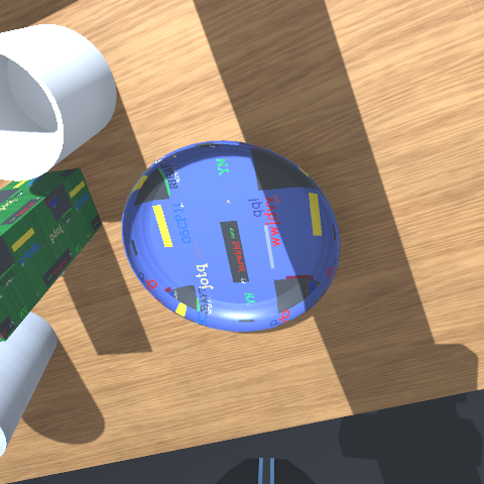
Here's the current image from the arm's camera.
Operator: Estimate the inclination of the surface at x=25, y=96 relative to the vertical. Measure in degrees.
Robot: 90°.
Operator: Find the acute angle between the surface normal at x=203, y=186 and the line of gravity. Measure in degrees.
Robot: 0°.
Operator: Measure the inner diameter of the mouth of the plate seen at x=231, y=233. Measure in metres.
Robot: 0.168 m.
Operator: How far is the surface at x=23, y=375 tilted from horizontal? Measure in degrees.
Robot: 83°.
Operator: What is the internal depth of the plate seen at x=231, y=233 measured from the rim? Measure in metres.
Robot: 0.019 m.
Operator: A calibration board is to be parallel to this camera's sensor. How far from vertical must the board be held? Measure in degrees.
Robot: 58°.
